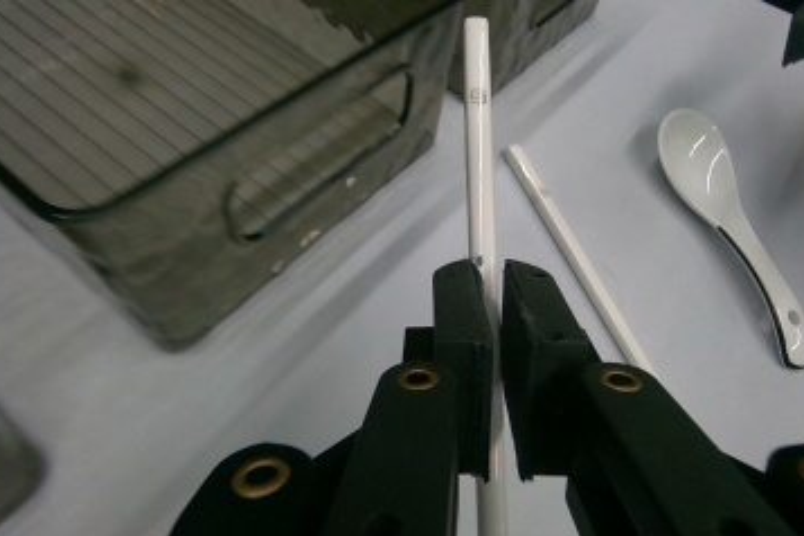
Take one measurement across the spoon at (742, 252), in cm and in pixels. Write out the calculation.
Real span ≈ 13.3 cm
Edges: (673, 114), (799, 366)
Span in pixels = √((799 - 673)² + (366 - 114)²) = 282 px
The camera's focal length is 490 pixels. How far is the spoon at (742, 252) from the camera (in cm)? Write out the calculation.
Depth = focal length · real span / span in pixels = 490 · 13.3 / 282 = 23.1 cm
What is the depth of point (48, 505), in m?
0.139
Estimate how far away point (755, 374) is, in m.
0.202
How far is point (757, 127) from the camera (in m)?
0.292
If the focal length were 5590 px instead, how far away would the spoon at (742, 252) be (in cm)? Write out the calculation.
Depth = focal length · real span / span in pixels = 5590 · 13.3 / 282 = 263.6 cm
